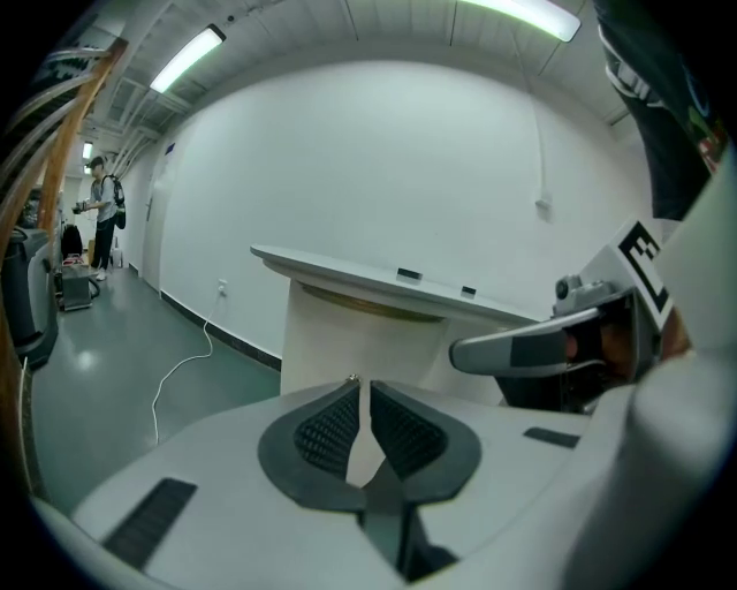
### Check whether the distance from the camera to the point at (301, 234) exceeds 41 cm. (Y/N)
Y

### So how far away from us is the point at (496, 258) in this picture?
roughly 71.0 cm

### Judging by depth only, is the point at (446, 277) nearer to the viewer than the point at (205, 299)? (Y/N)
Y

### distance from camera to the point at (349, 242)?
roughly 83.2 cm

